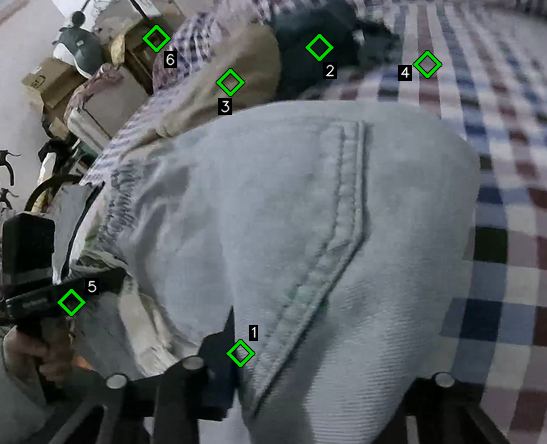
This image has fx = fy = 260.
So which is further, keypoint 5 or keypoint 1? Keypoint 5.
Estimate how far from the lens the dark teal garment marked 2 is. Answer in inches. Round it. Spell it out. Twelve inches.
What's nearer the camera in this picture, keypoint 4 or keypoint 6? Keypoint 4.
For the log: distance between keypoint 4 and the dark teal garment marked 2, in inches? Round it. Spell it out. Six inches.
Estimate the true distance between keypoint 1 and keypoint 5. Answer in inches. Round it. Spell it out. Eight inches.
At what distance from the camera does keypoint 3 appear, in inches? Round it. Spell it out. Twelve inches.
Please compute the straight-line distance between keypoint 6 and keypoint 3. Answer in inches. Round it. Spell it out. Fifty-eight inches.
